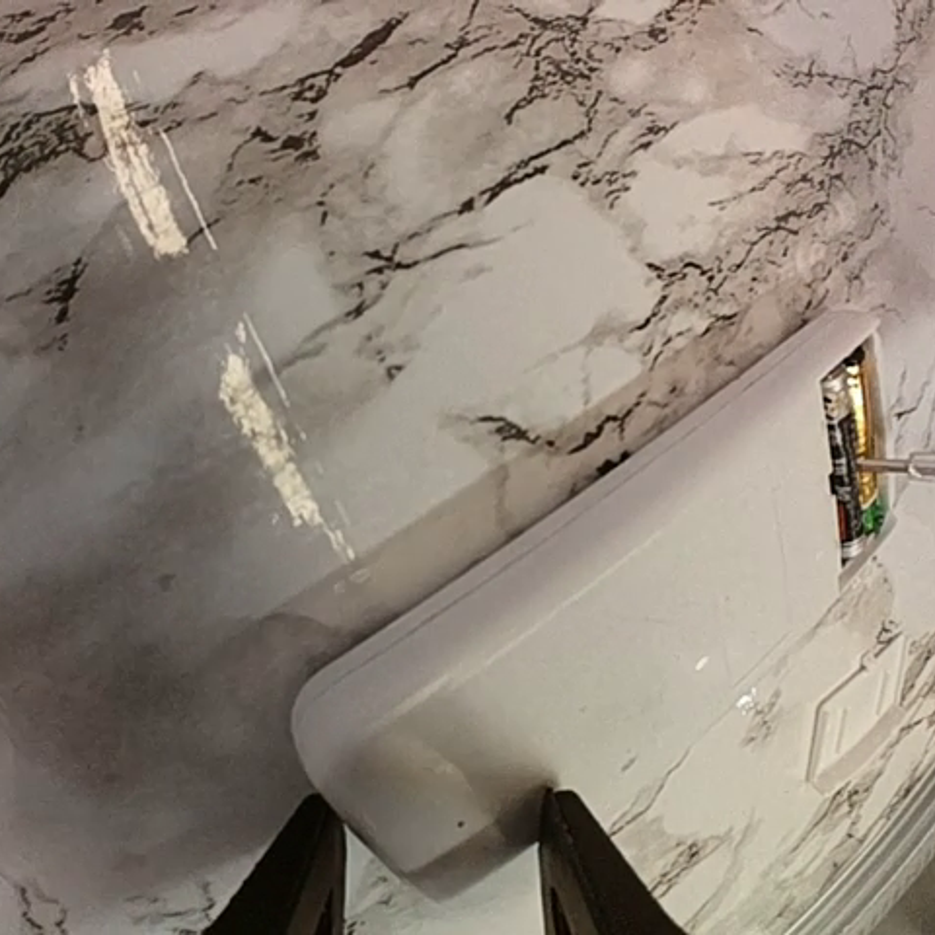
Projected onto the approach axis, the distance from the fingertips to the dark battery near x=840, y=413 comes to 40 millimetres.
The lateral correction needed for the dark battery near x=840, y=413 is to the right.
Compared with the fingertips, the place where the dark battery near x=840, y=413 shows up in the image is higher.
